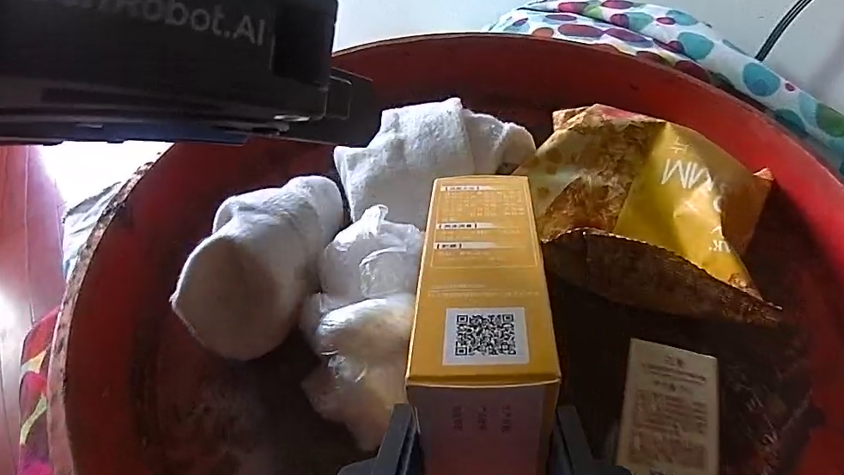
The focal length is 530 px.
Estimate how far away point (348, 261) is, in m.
0.16
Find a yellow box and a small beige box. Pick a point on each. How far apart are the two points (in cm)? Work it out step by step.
Yellow box: pixel (481, 306), depth ~ 11.3 cm
Small beige box: pixel (667, 415), depth ~ 13.5 cm
Difference in the image plane ~ 5.9 cm
Depth difference = 13.5 - 11.3 = 2.2 cm
Distance = sqrt(difference in the image plane**2 + depth difference**2) = sqrt(5.9**2 + 2.2**2) = 6.3 cm
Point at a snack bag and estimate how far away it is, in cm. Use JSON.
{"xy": [667, 199], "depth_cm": 17.9}
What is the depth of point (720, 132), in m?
0.25
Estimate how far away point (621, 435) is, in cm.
13.0
